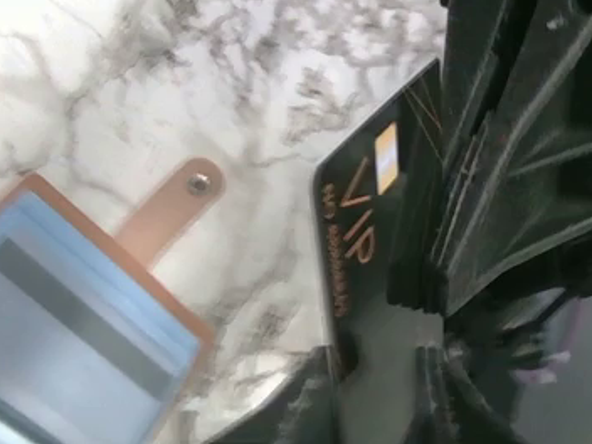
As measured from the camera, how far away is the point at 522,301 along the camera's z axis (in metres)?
0.479

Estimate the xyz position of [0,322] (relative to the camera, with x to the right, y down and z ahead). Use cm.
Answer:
(-10.6, 3.7, 28.5)

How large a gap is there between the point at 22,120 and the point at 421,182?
0.682 ft

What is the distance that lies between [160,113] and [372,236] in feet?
0.727

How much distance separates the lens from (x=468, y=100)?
0.557 feet

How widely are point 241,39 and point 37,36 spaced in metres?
0.121

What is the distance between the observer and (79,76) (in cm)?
34.6

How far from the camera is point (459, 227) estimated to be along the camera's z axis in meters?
0.156

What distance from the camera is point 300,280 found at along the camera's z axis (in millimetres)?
395

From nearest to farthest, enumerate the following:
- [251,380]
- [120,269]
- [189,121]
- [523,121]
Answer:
[523,121] < [120,269] < [251,380] < [189,121]

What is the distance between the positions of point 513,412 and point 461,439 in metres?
0.432

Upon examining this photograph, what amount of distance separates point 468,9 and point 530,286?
0.316 m

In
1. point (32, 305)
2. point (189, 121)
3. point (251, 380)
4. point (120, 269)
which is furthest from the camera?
point (189, 121)

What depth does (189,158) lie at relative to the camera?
0.372 m

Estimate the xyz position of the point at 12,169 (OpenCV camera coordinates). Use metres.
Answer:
(-0.109, -0.020, 0.310)

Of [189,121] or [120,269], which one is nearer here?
[120,269]

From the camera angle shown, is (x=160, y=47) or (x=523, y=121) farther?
(x=160, y=47)

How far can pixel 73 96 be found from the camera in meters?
0.340

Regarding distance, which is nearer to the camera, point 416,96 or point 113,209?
point 416,96

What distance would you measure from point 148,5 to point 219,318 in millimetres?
161

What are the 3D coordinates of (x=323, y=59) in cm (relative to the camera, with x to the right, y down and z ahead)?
(1.9, -10.3, 47.4)

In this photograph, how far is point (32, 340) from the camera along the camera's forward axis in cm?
29.1

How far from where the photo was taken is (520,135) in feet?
0.545
